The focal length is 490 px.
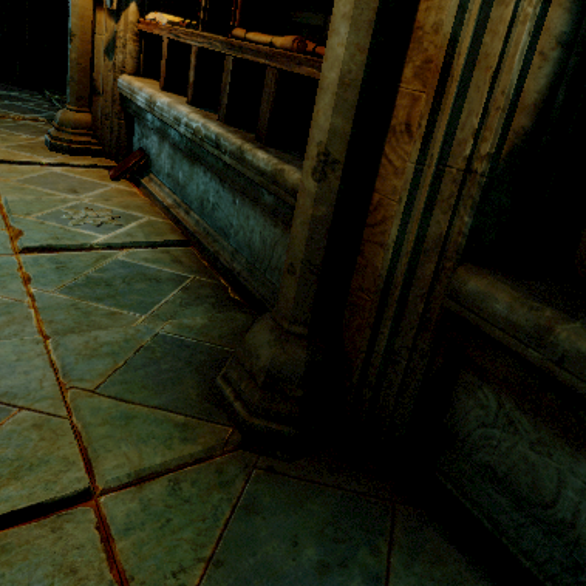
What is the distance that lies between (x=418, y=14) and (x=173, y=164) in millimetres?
2930

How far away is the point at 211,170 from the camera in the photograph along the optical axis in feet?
10.6

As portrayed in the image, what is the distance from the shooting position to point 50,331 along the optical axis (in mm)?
2380

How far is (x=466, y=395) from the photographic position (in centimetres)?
180

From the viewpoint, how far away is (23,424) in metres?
1.83

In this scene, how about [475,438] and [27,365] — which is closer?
[475,438]

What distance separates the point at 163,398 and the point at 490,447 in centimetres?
124

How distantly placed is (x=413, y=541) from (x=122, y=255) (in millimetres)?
2336

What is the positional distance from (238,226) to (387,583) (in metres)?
2.20

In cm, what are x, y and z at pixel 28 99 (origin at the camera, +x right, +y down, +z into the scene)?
(-350, -265, 700)

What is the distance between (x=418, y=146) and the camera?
146 cm

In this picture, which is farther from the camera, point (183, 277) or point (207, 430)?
point (183, 277)

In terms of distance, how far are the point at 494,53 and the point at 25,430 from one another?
190 cm

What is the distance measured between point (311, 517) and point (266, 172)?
1.61 m

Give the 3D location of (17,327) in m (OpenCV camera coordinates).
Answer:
(-1.18, 0.13, 2.38)

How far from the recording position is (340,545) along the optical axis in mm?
1611

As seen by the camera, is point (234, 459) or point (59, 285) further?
point (59, 285)

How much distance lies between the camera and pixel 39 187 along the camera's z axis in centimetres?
400

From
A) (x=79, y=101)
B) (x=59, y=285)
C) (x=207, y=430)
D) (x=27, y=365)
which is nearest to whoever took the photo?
(x=207, y=430)

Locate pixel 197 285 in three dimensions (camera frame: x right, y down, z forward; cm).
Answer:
(-53, -6, 300)

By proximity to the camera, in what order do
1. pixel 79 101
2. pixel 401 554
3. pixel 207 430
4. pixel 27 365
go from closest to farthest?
pixel 401 554 → pixel 207 430 → pixel 27 365 → pixel 79 101

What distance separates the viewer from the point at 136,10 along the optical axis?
4.33m

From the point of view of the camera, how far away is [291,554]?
157cm
